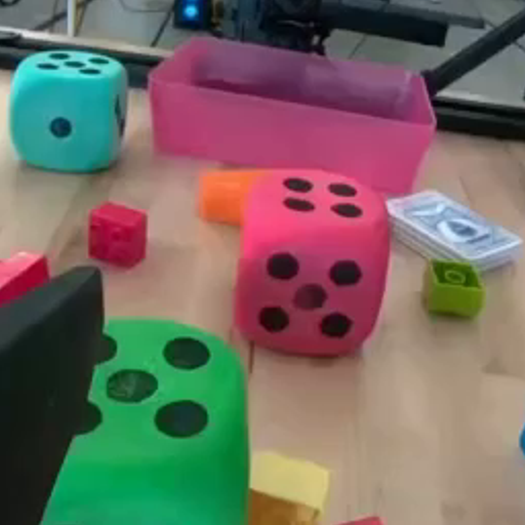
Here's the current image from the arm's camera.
> Looking at a see-through print of this image from the printed side, is the red die at column 316, row 232 to the left or right of the green die at column 452, row 284?
left
> Should a claim that the green die at column 452, row 284 takes up more space than the red die at column 316, row 232 be corrected?
yes
> Suppose the green die at column 452, row 284 gets packed so it sits right over the red die at column 316, row 232. In the photo, does the green die at column 452, row 284 move right or left?
left
> Held up at the same distance, which would hide a smaller area of the wall behind it, the green die at column 452, row 284 or the red die at column 316, row 232?
the green die
